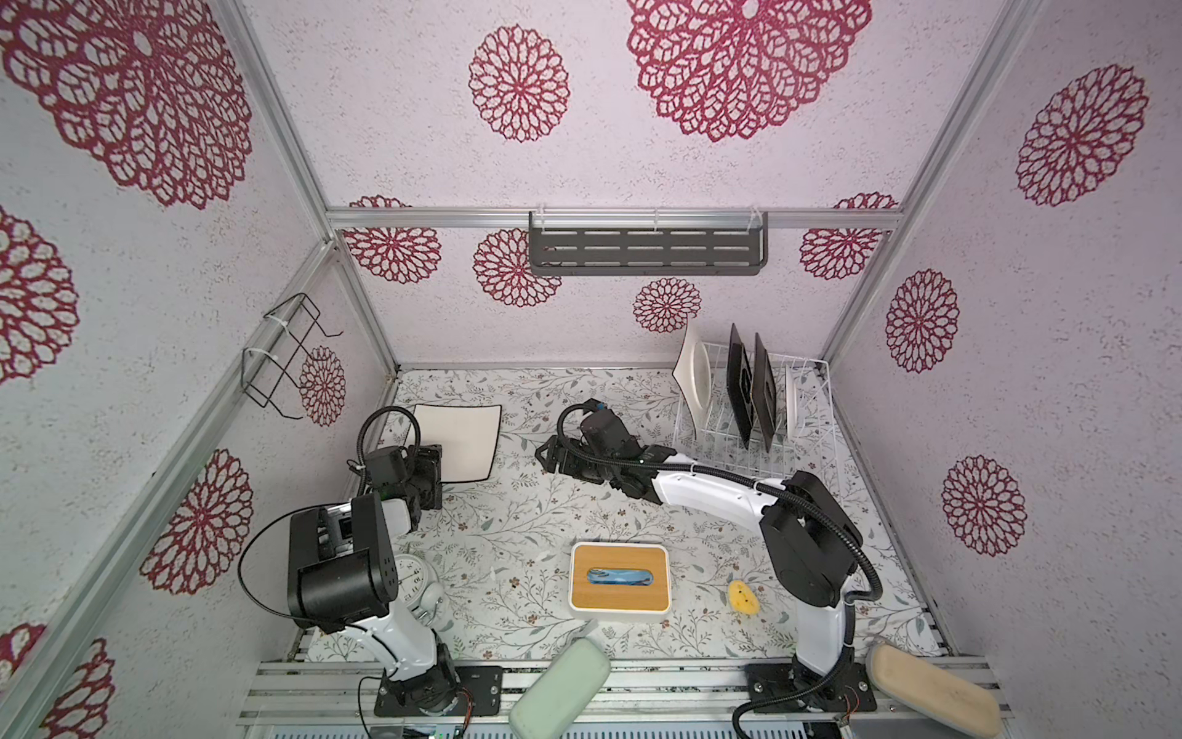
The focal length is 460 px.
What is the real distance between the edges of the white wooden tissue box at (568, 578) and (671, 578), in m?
0.19
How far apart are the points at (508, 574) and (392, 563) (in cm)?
39.8
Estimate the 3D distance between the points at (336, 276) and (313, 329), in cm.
22.8
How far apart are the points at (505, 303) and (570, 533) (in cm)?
57.1
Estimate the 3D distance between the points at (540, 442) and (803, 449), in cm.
61.4
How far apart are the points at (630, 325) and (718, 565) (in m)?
0.62
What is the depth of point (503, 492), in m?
1.00
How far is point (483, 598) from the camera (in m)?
0.86
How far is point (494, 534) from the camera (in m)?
0.94
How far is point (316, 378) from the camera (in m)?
0.95
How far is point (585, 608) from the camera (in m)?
0.79
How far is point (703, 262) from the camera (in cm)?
95.6
